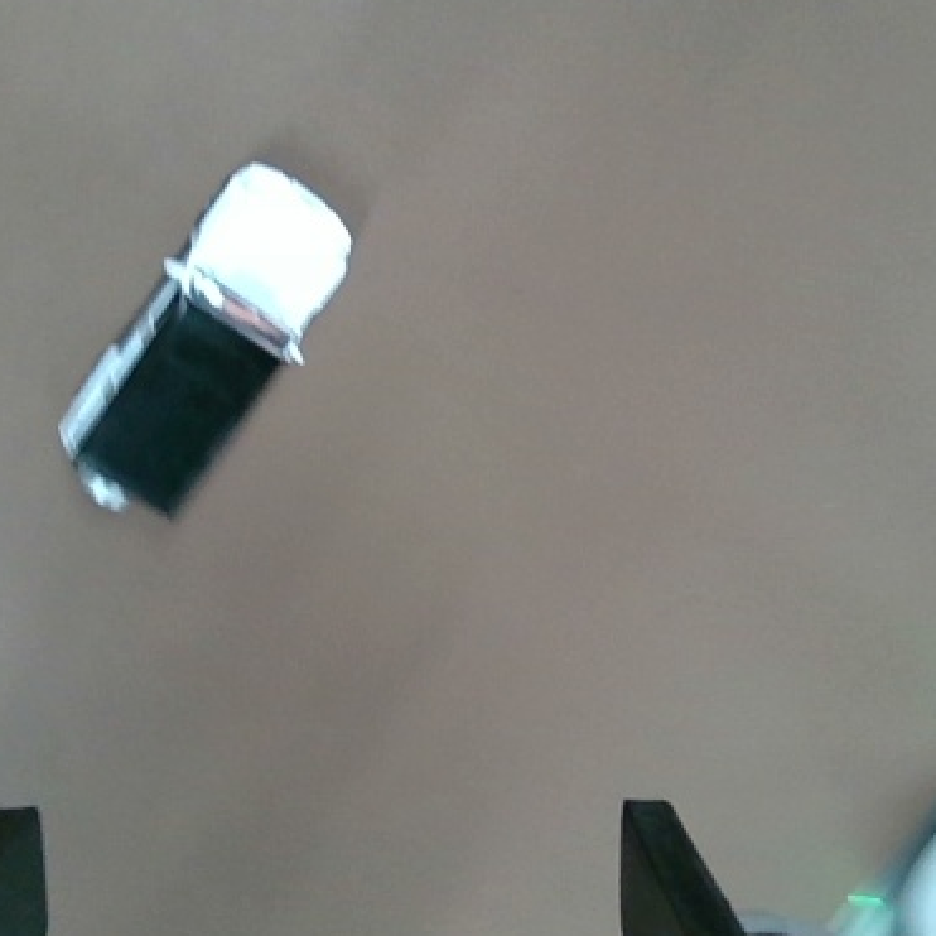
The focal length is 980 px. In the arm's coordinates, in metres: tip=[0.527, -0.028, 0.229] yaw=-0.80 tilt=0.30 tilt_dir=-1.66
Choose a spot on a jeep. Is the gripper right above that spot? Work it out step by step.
Jeep: at (208, 336)
Where the gripper would land: (252, 433)
Gap right in the image ≈ -0.015 m
Gap up in the image ≈ 0.045 m
Image right, in the arm's axes = (cos(yaw), sin(yaw)) = (cos(-0.80), sin(-0.80)) = (0.697, -0.717)
Image up, in the arm's axes = (-sin(yaw), cos(yaw)) = (0.717, 0.697)
Move = gap right × image right + gap up × image up = -0.015 × (0.697, -0.717) + 0.045 × (0.717, 0.697) = (0.022, 0.042) m
Target = tip + move = (0.527, -0.028) + (0.022, 0.042) = (0.549, 0.014) m
Distance to move = √(0.022² + 0.042²) = 0.047 m
Lined up (within 0.02 m)? 0.047 ≥ 0.02, so no
